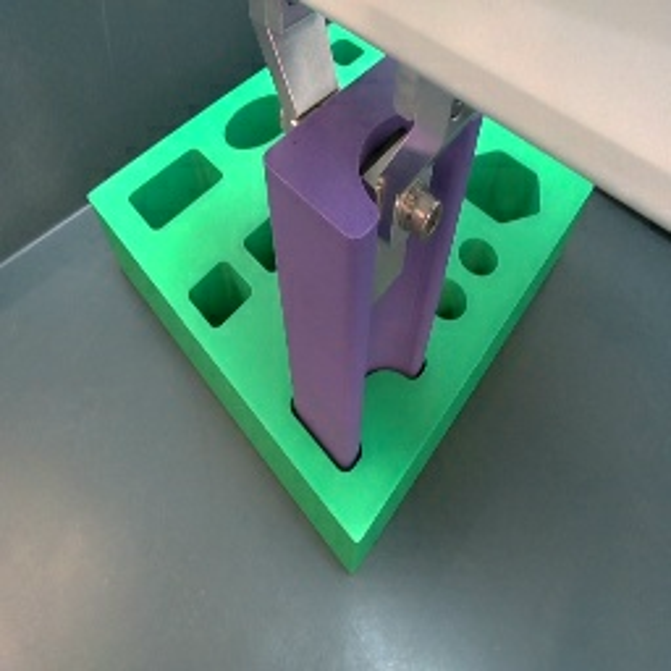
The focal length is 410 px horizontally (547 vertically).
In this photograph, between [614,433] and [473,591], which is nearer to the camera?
[473,591]

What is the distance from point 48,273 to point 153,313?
0.087 metres

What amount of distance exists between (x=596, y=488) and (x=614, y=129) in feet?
0.684

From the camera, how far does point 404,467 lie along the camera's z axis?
176mm

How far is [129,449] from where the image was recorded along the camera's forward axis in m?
0.232

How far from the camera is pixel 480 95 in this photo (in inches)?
2.85

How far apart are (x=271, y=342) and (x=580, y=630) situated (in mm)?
180

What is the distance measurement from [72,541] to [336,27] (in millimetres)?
328

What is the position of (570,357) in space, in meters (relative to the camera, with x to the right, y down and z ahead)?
(0.153, 0.011, 0.256)

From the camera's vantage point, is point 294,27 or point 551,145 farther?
point 294,27

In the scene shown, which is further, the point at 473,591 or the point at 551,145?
the point at 473,591

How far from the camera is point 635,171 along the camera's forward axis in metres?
0.061

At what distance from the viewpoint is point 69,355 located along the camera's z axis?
0.851 ft

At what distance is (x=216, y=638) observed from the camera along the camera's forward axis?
0.626 feet

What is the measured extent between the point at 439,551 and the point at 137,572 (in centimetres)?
15.2

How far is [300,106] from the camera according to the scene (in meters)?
0.126

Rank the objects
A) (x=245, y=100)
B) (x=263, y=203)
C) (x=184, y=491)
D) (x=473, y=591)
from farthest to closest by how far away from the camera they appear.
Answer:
(x=245, y=100), (x=263, y=203), (x=184, y=491), (x=473, y=591)

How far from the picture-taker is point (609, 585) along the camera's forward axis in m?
0.200

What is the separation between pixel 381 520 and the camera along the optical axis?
18.3 centimetres

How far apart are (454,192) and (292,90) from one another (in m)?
0.060

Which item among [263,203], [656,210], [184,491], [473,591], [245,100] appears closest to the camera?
[656,210]

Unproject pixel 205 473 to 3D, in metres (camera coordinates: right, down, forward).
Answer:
(-0.068, 0.057, 0.225)

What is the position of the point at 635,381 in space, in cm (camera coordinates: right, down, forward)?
(18.9, 2.1, 24.9)
